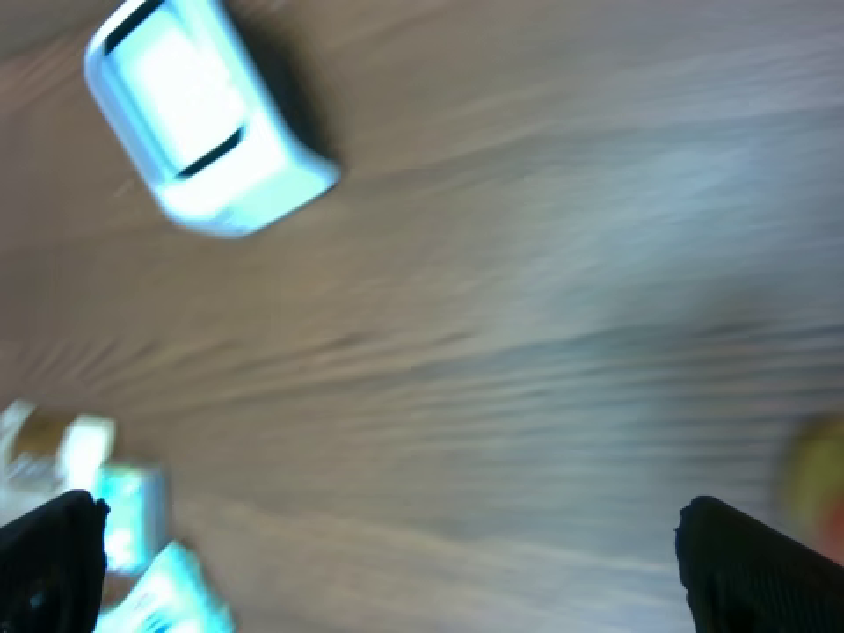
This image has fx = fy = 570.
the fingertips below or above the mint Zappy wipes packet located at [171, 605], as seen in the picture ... above
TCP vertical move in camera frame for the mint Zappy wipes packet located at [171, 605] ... down
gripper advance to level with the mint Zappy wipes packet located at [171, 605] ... 8 inches
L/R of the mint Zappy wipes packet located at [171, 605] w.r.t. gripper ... left
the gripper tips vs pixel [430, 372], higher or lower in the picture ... lower
